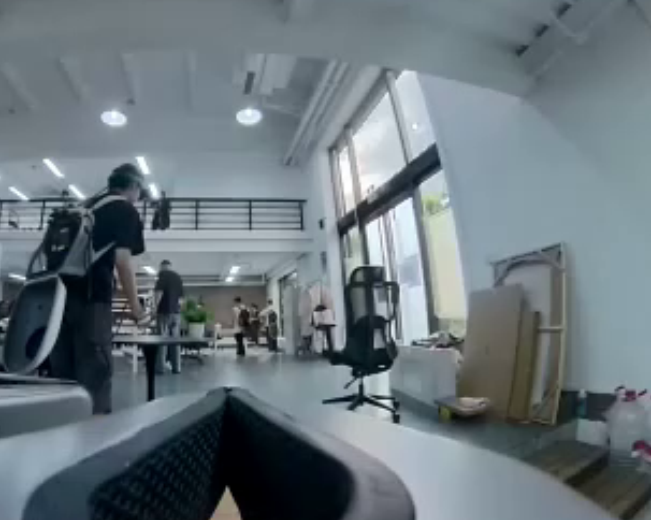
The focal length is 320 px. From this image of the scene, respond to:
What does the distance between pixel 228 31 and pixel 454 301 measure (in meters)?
3.525

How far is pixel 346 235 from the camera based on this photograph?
6299mm

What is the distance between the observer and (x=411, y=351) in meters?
3.191

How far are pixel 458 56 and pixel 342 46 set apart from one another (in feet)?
2.913

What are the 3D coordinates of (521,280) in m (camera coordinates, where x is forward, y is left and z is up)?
(2.564, -1.571, -0.175)

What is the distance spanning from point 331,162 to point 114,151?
471.7cm

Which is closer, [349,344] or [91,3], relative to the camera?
[91,3]

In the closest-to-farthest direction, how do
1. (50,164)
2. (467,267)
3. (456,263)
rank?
(467,267) < (456,263) < (50,164)

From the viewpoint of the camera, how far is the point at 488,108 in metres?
2.776

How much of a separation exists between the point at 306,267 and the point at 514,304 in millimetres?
4567

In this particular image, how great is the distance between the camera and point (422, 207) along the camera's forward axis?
4346 millimetres

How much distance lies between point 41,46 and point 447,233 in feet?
13.803

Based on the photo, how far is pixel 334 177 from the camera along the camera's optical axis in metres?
6.748

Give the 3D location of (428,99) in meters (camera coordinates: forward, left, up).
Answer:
(3.531, -1.244, 1.780)

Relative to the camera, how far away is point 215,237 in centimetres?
629.9

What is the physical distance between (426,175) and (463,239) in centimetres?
127.5

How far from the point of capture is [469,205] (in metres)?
3.164

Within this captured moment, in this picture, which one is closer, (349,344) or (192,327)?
(192,327)

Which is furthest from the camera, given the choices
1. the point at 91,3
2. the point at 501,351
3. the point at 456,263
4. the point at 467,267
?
the point at 456,263

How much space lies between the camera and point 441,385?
2.763 meters

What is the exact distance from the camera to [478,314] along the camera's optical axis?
287.7 centimetres

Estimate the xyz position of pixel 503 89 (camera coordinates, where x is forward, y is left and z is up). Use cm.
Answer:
(228.6, -143.1, 125.4)

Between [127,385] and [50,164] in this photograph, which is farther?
[50,164]
